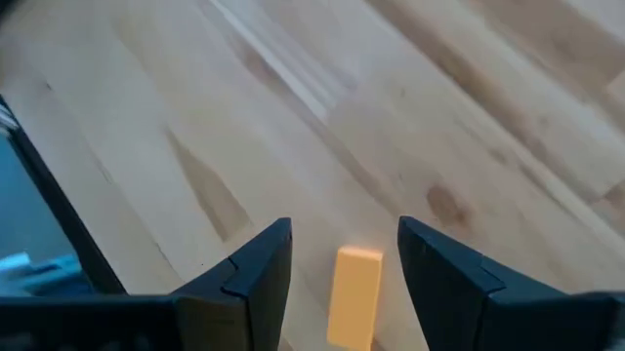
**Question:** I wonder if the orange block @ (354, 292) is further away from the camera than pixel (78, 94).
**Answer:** No.

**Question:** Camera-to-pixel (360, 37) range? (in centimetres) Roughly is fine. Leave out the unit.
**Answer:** 25

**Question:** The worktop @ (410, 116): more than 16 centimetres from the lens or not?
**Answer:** Yes.

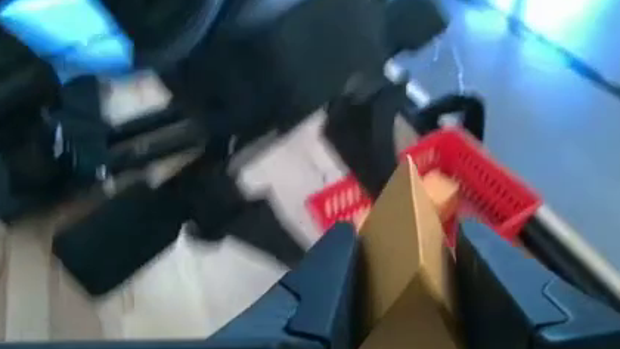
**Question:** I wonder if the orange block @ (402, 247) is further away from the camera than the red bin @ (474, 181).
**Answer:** No.

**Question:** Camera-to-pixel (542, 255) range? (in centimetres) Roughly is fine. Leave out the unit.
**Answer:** 37

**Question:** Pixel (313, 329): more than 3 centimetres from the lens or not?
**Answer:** Yes.

